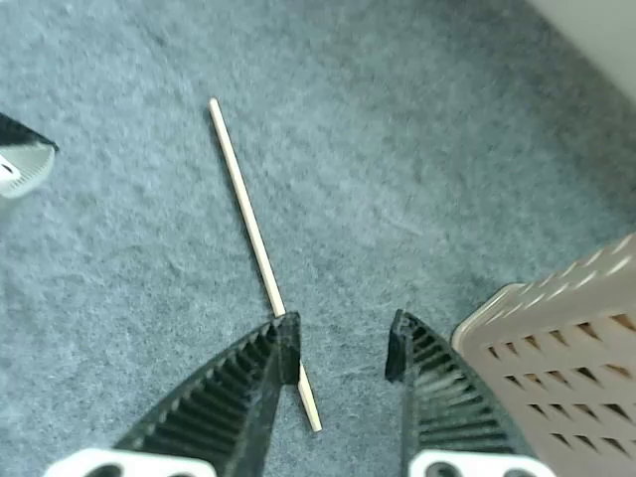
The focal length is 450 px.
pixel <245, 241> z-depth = 243 millimetres.
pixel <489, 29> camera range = 363 millimetres.
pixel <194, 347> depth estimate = 216 millimetres.
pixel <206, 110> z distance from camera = 270 millimetres.
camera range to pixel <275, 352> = 111 millimetres.
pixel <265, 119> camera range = 277 millimetres.
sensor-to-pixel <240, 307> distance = 228 millimetres.
